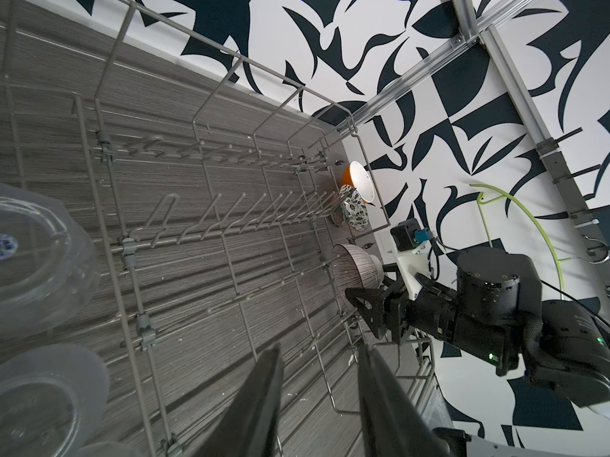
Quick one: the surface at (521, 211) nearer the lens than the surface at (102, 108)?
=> No
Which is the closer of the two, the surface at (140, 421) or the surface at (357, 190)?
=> The surface at (140, 421)
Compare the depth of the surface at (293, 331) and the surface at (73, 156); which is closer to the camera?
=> The surface at (73, 156)
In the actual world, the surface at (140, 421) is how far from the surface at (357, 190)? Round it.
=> 23 in
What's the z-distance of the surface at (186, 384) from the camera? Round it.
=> 12 in
